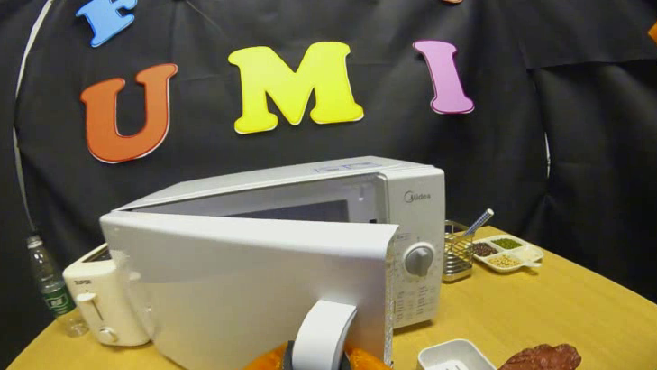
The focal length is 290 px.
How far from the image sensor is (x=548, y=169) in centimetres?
83.4

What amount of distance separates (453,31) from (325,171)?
0.84 metres

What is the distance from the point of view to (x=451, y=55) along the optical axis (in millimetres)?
791

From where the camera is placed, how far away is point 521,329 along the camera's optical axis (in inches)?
11.42

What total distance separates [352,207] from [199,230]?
193 millimetres

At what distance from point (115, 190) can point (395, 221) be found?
686 millimetres

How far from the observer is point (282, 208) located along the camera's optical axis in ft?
0.99

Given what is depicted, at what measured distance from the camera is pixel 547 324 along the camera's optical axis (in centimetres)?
28.4

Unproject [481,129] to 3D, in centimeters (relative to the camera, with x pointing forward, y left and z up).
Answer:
(81.5, -48.5, 21.5)

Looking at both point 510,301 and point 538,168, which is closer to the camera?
point 510,301

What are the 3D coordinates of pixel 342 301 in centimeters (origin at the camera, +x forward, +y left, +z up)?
(12.1, -0.6, -6.0)

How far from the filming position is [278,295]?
13.4 centimetres

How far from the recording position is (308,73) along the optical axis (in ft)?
2.40

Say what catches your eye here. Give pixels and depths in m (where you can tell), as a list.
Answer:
- white toaster [101, 304]: 0.270 m
- wire basket [457, 253]
- microwave [324, 254]: 0.120 m
- wooden counter [595, 318]
- small bottle [45, 282]
- door handle [321, 349]: 0.100 m

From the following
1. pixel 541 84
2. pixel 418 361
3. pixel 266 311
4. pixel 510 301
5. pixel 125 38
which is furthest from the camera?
pixel 541 84

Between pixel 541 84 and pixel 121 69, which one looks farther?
pixel 541 84

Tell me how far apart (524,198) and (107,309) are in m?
1.16

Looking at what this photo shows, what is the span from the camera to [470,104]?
0.81 m
